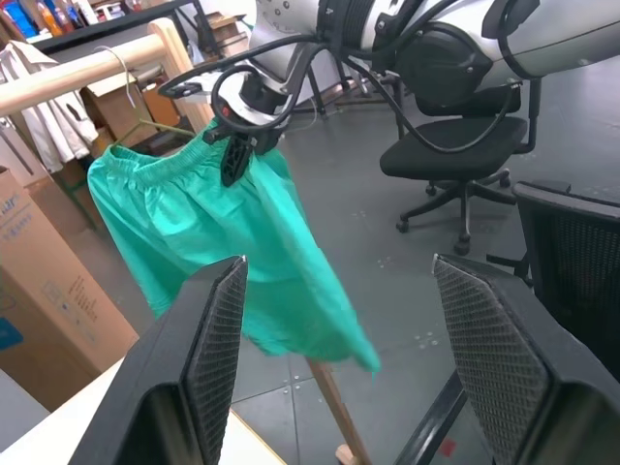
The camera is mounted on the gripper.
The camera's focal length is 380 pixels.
> i need the depth for the shorts seen at (228, 247)
about 446 mm
> What's the distance from my viewpoint to pixel (203, 252)?
about 441 mm
> How far away from the viewer does pixel (152, 66) sit?
about 533 mm
> How far off is pixel (352, 18) from whoever took this picture?
about 298 mm
